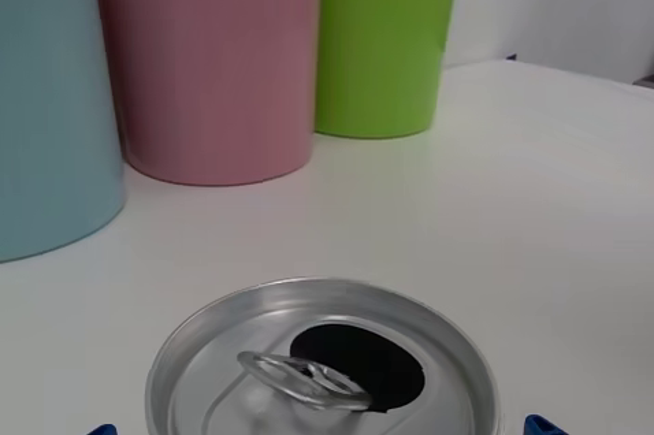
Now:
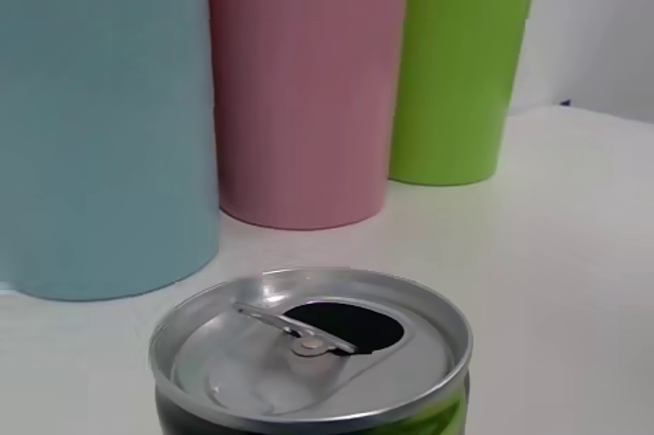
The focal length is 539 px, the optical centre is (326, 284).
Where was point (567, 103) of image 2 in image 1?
[513, 57]
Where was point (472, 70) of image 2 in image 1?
[402, 11]
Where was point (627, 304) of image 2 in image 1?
[558, 257]
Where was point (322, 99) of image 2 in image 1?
[229, 36]
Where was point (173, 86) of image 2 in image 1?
[39, 13]
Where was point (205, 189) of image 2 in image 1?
[97, 139]
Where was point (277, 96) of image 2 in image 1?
[177, 33]
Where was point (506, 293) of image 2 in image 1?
[433, 249]
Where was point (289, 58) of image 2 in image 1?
out of view
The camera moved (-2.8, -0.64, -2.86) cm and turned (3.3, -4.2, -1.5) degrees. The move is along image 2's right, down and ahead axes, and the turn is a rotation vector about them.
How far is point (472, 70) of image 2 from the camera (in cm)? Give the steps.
Match in image 1: (402, 11)
Lens distortion: small
Without the rotation = (402, 11) rotated by (-3.3, 4.2, 1.5) degrees = (447, 48)
Shift in x = 447 − 472 = -25 px
Pixels from centre = 447 − 326 = 121 px
Depth = (focal length × move right − pixels from centre × move ahead) / shift = (539 × (-2.8) − 121 × (-2.86)) / (-25) = (-1509.2 − (-346.06)) / (-25) = -1163.14 / (-25) = 46.5 cm
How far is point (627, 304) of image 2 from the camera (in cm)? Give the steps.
Match in image 1: (558, 257)
Lens distortion: small
Without the rotation = (558, 257) rotated by (-3.3, 4.2, 1.5) degrees = (606, 294)
Shift in x = 606 − 627 = -21 px
Pixels from centre = 606 − 326 = 280 px
Depth = (focal length × move right − pixels from centre × move ahead) / shift = (539 × (-2.8) − 280 × (-2.86)) / (-21) = (-1509.2 − (-800.8)) / (-21) = -708.4 / (-21) = 33.7 cm
